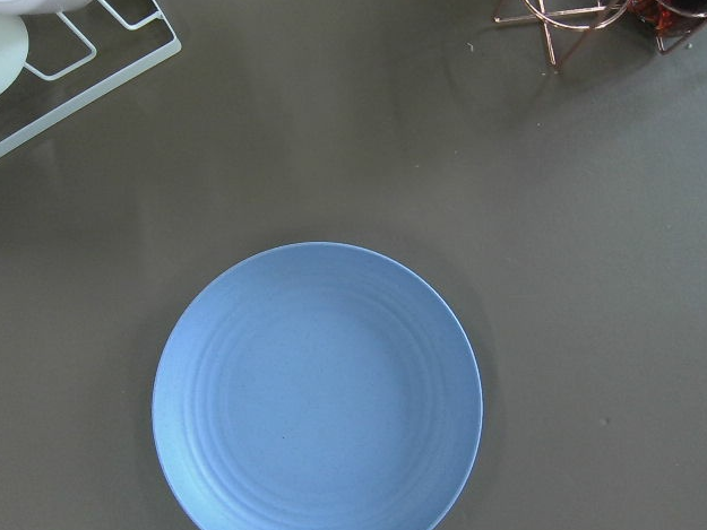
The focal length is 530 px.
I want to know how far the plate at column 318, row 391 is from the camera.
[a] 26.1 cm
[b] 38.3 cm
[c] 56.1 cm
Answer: b
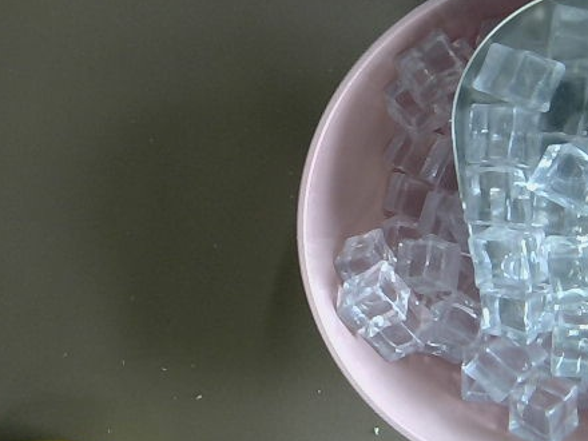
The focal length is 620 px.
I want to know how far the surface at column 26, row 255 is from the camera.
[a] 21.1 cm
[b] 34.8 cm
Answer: b
